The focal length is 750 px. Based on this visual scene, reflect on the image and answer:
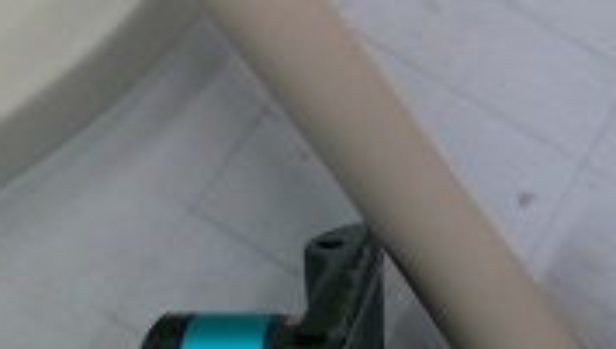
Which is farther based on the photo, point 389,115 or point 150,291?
point 150,291

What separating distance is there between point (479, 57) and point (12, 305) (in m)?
0.081

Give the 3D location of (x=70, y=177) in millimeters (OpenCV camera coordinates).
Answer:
(-35, 1, 120)

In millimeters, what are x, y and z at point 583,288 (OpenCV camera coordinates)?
(42, 17, 109)

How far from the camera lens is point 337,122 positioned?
88 millimetres

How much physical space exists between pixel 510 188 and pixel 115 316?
0.203 feet

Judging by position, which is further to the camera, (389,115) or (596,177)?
(596,177)

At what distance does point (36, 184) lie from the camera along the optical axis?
120 millimetres

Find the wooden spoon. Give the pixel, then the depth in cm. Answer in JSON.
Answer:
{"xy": [465, 336], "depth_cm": 8.0}

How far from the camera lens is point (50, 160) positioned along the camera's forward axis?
0.398 feet

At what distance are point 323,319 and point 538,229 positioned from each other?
0.055 m

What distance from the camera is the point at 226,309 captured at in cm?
11.1

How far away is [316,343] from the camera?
0.219ft

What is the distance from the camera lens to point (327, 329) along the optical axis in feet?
0.223

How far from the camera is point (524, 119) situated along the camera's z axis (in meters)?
0.120

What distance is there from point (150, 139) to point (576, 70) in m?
0.069

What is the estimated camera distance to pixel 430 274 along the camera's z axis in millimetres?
82

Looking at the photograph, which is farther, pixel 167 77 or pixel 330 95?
pixel 167 77
